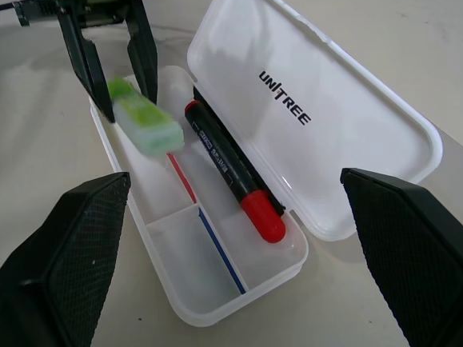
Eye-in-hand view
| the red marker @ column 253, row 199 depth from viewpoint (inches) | 7.9 |
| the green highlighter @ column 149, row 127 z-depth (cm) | 17.6 |
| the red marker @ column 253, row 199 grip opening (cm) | 1.6 |
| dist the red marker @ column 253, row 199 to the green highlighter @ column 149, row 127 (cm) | 7.8 |
